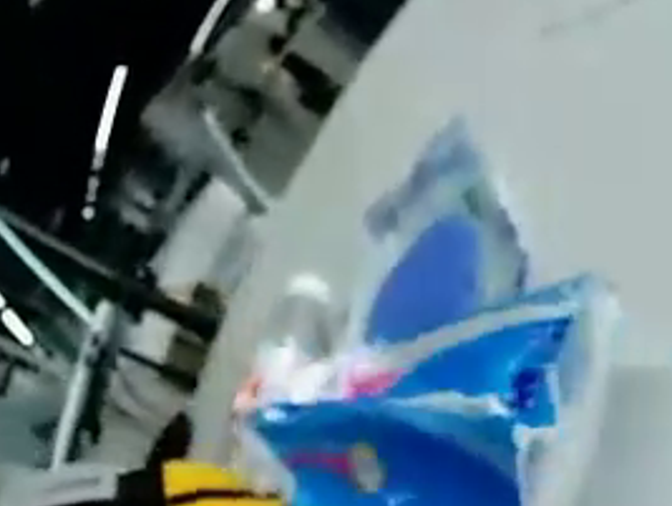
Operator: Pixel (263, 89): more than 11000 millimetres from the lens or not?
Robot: nope
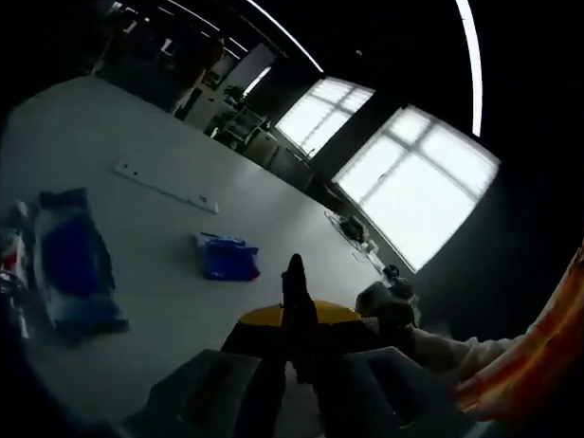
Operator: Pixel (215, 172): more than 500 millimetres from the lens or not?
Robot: yep
